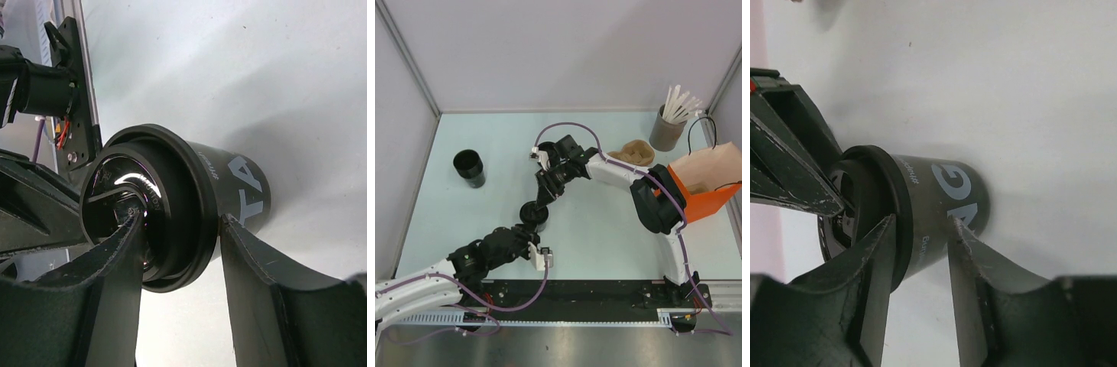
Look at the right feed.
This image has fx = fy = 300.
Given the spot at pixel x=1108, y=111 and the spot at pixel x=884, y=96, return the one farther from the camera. the spot at pixel x=884, y=96
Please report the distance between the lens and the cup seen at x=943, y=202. about 17.4cm
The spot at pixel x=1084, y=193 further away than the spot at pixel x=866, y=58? nope
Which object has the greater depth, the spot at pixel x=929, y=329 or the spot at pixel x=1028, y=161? the spot at pixel x=929, y=329
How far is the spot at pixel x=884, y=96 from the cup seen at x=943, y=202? about 17.6cm
